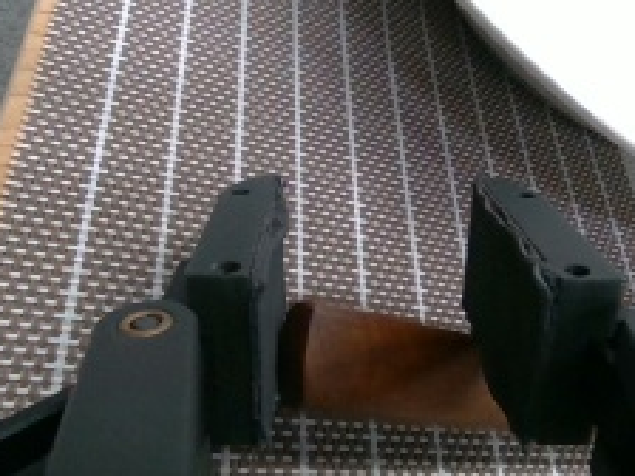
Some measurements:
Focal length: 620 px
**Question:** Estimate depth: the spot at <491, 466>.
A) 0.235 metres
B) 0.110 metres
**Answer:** B

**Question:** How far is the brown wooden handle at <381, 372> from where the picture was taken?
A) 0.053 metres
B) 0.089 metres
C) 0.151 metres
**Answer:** B

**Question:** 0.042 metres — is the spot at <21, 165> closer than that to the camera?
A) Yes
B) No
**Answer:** B

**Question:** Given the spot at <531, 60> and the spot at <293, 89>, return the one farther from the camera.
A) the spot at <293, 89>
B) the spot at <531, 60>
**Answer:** A

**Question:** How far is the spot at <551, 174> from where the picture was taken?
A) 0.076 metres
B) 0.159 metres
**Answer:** B

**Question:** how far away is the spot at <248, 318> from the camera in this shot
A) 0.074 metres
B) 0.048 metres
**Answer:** A

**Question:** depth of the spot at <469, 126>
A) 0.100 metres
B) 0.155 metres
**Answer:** B

